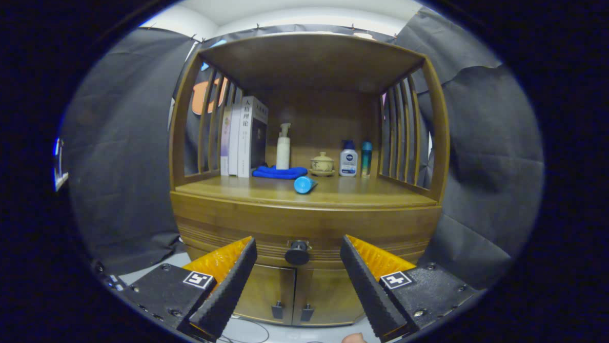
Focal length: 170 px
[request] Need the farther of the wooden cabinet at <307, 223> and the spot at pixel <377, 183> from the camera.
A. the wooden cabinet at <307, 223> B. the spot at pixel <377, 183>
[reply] B
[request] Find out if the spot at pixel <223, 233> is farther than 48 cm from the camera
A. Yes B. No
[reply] B
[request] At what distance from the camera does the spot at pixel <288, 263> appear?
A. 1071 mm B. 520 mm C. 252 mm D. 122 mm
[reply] C
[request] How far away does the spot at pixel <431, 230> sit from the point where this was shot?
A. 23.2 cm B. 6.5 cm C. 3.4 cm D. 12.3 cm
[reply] A
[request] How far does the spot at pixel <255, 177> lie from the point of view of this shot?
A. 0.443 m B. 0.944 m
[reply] A
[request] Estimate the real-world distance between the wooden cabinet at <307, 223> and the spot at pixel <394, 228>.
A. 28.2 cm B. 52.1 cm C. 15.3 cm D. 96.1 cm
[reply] C
